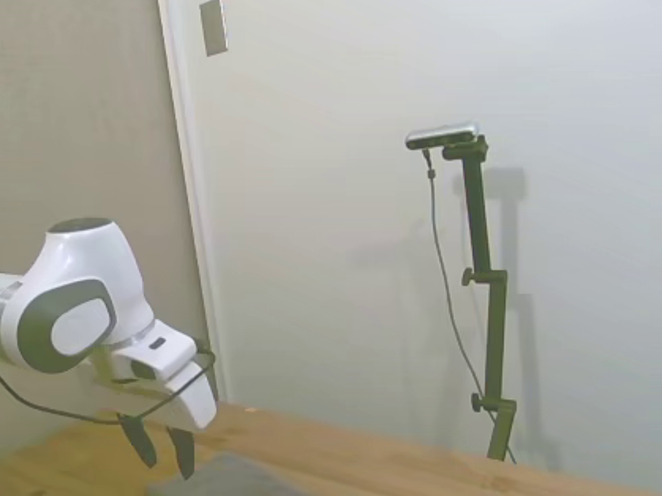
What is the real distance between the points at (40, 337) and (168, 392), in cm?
17.4
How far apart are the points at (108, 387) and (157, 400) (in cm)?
8.3
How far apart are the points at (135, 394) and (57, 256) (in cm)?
20.2
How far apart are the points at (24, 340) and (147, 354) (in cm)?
14.0
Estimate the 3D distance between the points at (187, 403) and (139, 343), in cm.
8.6
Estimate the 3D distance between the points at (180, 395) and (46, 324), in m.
0.171
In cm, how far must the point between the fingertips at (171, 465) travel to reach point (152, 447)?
3.4
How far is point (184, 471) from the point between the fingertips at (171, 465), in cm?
3.4
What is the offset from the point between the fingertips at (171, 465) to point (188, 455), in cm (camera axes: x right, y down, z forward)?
2.5, -1.9, -2.8
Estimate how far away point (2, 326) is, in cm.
59.8
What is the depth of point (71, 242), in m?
0.628
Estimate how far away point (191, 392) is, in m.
0.687
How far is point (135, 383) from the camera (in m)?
0.734
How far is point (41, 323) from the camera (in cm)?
58.3
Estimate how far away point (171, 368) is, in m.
0.671
